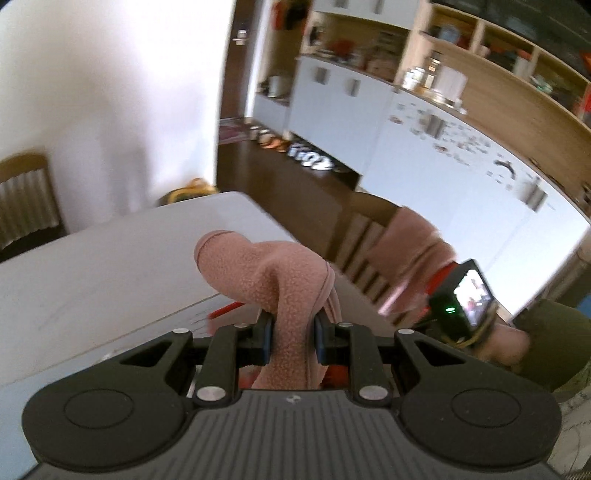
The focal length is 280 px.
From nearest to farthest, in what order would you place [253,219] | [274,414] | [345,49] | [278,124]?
[274,414] < [253,219] < [345,49] < [278,124]

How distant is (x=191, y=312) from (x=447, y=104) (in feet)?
6.609

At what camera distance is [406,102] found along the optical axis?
158.9cm

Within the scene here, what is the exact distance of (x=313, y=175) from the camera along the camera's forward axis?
236.6 cm

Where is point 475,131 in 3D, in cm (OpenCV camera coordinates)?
(111.6, -69.2, 131.3)

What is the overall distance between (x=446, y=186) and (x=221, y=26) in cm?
161.5

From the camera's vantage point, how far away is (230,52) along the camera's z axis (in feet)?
7.833

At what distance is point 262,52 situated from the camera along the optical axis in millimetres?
2424

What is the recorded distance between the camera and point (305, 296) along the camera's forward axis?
4.75 inches

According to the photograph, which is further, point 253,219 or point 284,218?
point 284,218

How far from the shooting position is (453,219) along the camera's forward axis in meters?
1.659

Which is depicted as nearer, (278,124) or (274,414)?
(274,414)

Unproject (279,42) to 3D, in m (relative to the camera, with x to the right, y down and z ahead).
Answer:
(-0.147, -2.166, 2.380)

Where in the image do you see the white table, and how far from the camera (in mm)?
[92, 266], 447 mm

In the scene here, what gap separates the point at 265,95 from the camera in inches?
104.31

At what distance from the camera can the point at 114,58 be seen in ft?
2.336

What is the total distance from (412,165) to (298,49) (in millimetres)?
1669

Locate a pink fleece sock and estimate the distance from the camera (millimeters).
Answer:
[273, 266], 137 millimeters

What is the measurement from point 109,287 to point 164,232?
6.97 inches
